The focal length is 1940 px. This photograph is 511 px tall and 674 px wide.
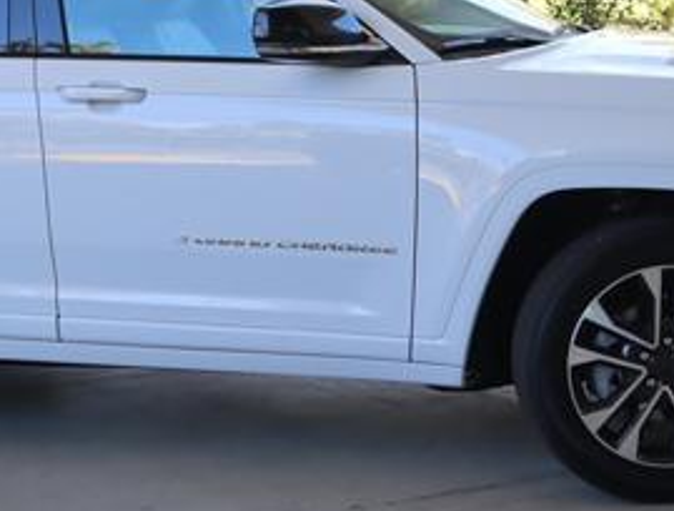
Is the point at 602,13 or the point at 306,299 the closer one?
the point at 306,299

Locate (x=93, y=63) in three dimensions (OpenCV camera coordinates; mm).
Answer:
(-758, -597, 6022)

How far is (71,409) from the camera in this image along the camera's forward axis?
711 centimetres

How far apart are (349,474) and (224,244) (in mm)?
862

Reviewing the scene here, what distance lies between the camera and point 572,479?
19.6ft

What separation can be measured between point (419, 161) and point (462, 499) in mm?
1020

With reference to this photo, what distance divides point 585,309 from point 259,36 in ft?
4.01

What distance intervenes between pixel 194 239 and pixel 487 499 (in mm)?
1168

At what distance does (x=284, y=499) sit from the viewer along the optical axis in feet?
19.4

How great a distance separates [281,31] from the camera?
5.64 m

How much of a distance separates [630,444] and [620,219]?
0.65 metres

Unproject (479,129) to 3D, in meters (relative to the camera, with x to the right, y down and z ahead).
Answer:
(0.41, -0.37, 5.62)

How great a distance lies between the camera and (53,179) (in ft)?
19.8

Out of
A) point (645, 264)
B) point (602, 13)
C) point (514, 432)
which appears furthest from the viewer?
point (602, 13)

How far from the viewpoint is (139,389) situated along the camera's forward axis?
24.1 ft

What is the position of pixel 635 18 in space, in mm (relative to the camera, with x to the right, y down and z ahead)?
(2643, -2100, 17269)

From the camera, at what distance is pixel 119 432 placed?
6.77 metres

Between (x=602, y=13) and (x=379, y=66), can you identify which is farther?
(x=602, y=13)

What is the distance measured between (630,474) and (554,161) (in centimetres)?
92

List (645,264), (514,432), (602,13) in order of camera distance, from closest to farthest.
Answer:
(645,264) → (514,432) → (602,13)

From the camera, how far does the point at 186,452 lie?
649 centimetres

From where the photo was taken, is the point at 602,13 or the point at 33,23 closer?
the point at 33,23

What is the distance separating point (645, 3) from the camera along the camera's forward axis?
17.7 meters
